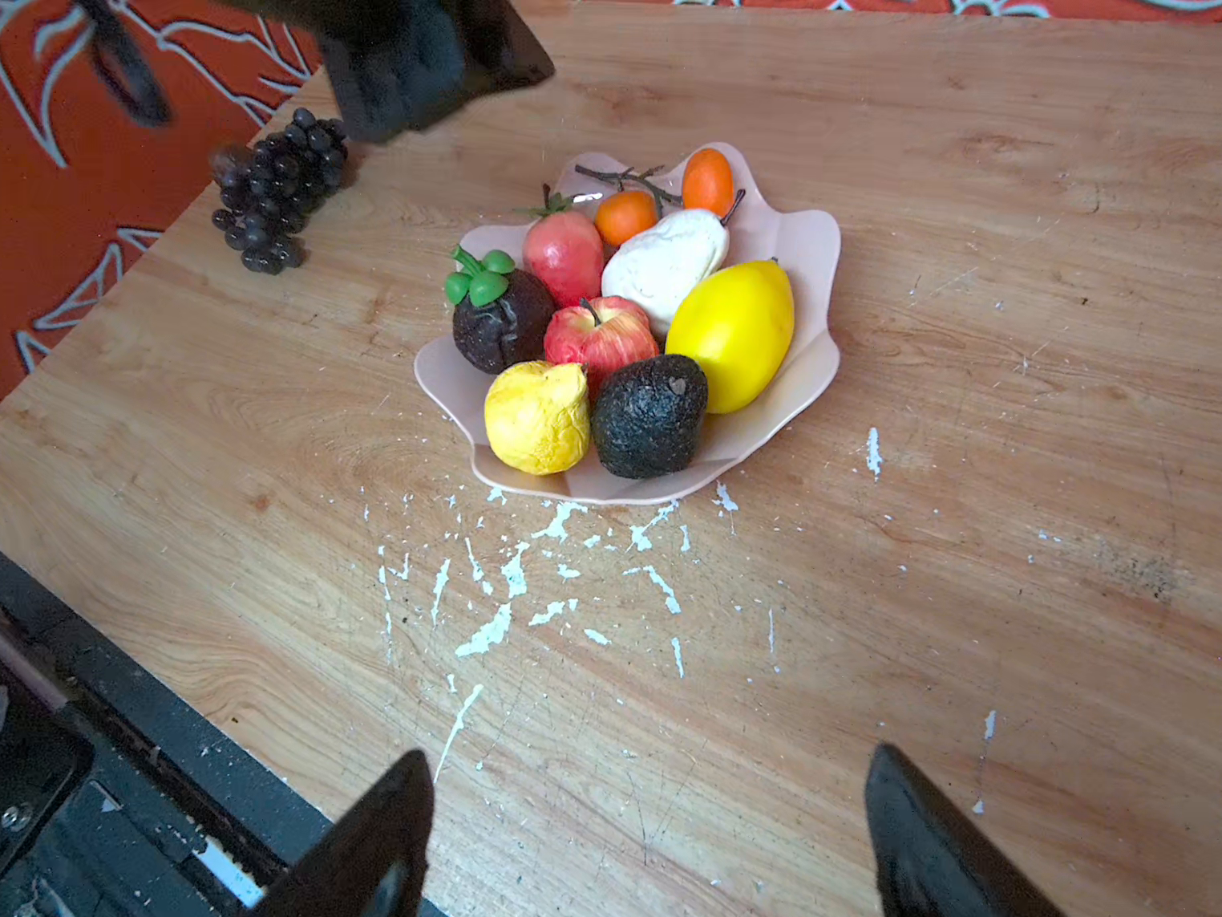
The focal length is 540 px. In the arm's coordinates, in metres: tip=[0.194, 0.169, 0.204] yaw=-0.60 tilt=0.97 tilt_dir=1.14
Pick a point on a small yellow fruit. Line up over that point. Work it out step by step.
Small yellow fruit: at (537, 395)
Spot straight below the gripper: (740, 769)
Error right in the image ≈ -0.077 m
Error up in the image ≈ 0.151 m
Image right, in the arm's axes = (cos(yaw), sin(yaw)) = (cos(-0.60), sin(-0.60)) = (0.825, -0.565)
Image up, in the arm's axes = (-sin(yaw), cos(yaw)) = (0.565, 0.825)
Move = error right · image right + error up · image up = -0.077 · (0.825, -0.565) + 0.151 · (0.565, 0.825) = (0.022, 0.168) m
New position = tip + move = (0.194, 0.169) + (0.022, 0.168) = (0.216, 0.337) m
Length of the move = √(0.022² + 0.168²) = 0.169 m
Already lined up (within 0.02 m)? 0.169 ≥ 0.02, so no
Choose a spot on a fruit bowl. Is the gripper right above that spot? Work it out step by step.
Fruit bowl: at (799, 238)
Spot straight below the gripper: (740, 769)
Error right in the image ≈ 0.063 m
Error up in the image ≈ 0.262 m
Image right, in the arm's axes = (cos(yaw), sin(yaw)) = (cos(-0.60), sin(-0.60)) = (0.825, -0.565)
Image up, in the arm's axes = (-sin(yaw), cos(yaw)) = (0.565, 0.825)
Move = error right · image right + error up · image up = 0.063 · (0.825, -0.565) + 0.262 · (0.565, 0.825) = (0.200, 0.181) m
New position = tip + move = (0.194, 0.169) + (0.200, 0.181) = (0.394, 0.350) m
Length of the move = √(0.200² + 0.181²) = 0.270 m
Lined up (within 0.02 m)? 0.270 ≥ 0.02, so no
